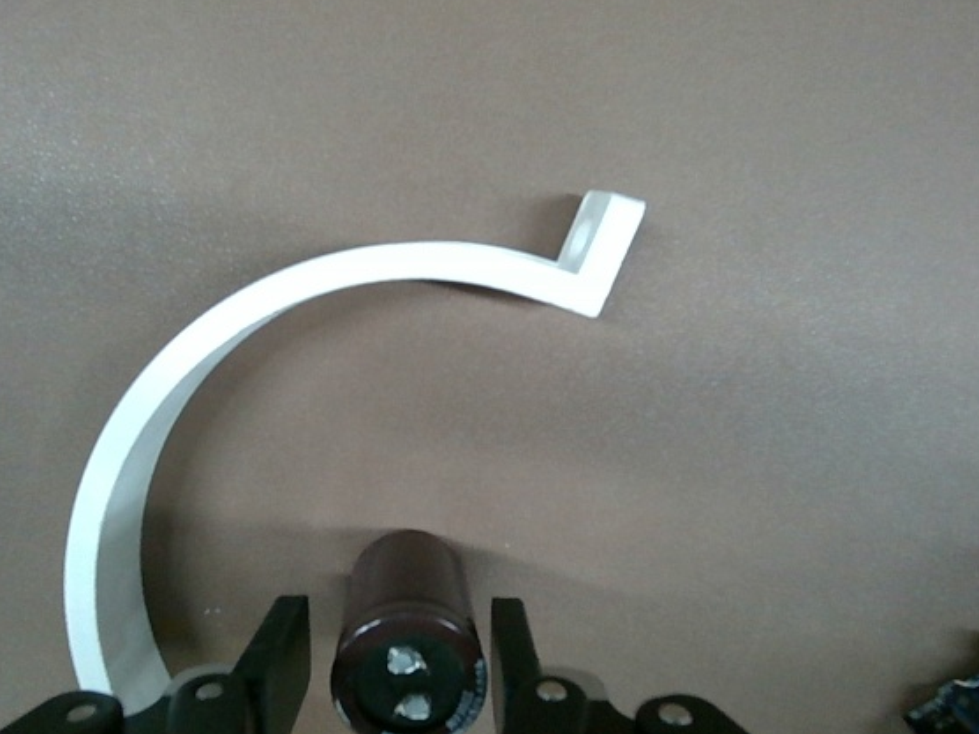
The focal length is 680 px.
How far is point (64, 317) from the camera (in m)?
0.159
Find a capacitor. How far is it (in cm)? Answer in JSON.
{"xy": [409, 666], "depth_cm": 12.9}
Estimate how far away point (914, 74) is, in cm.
15.8
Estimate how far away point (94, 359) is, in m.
0.161
